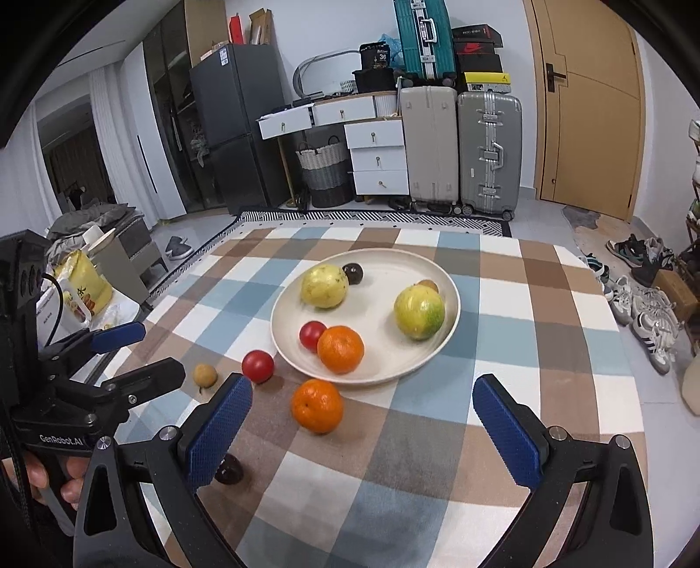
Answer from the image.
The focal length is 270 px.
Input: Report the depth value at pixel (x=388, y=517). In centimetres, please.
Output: 14.0 centimetres.
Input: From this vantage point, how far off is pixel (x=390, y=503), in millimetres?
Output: 149 millimetres.
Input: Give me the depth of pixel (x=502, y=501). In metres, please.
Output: 0.131 metres.
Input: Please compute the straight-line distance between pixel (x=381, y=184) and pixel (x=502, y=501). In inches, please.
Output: 64.8 inches.
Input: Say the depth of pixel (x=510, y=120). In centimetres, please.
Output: 95.7 centimetres.
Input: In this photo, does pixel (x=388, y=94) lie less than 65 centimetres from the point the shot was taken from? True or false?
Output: False.
